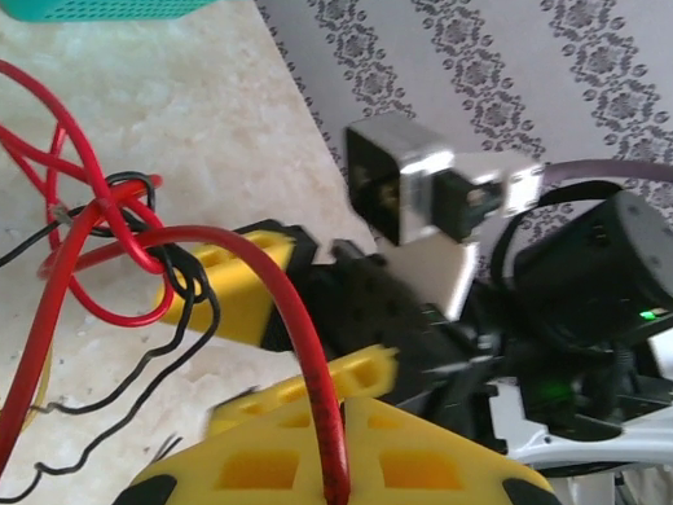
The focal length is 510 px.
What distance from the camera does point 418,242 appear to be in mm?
207

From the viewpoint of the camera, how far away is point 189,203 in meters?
0.456

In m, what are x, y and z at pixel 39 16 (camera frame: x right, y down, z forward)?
(-0.223, -0.178, 0.372)

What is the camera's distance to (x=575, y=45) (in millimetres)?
594

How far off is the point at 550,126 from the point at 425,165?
531mm

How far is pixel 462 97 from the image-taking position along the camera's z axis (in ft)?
2.201

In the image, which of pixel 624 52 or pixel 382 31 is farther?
pixel 382 31

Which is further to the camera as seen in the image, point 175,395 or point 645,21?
point 645,21

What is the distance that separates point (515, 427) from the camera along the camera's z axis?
40.8cm

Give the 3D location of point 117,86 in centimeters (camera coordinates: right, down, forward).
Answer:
(-19.0, -14.4, 43.4)

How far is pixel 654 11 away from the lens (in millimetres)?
550

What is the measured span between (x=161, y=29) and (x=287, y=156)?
0.633ft

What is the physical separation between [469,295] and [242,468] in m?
0.171

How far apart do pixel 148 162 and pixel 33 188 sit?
0.347 ft

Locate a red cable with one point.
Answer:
[315, 361]

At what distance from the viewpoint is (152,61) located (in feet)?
1.572

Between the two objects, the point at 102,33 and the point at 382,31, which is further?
the point at 382,31

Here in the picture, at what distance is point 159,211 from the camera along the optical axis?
1.392ft
